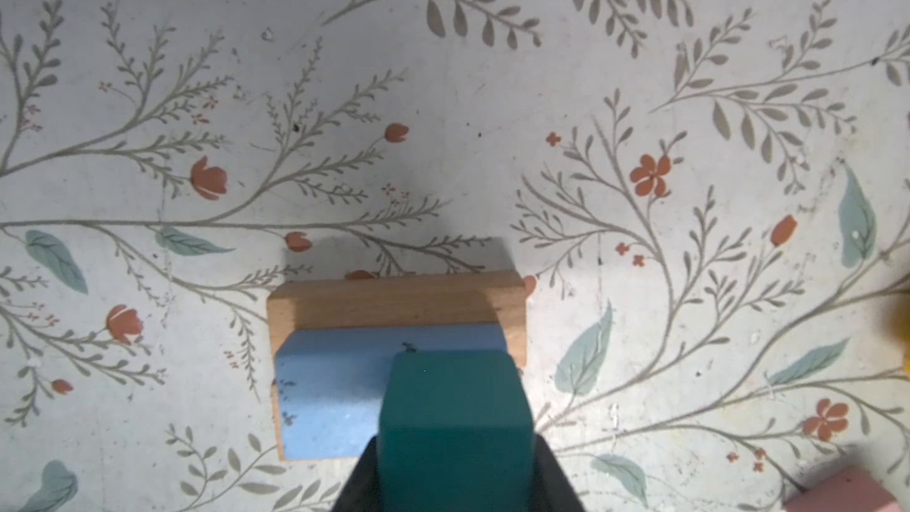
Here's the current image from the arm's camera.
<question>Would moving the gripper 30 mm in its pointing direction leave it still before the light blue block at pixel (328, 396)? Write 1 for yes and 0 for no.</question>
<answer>0</answer>
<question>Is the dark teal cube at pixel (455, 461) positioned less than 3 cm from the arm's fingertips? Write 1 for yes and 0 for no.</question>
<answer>1</answer>
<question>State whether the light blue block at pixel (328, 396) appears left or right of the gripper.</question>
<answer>Left.</answer>
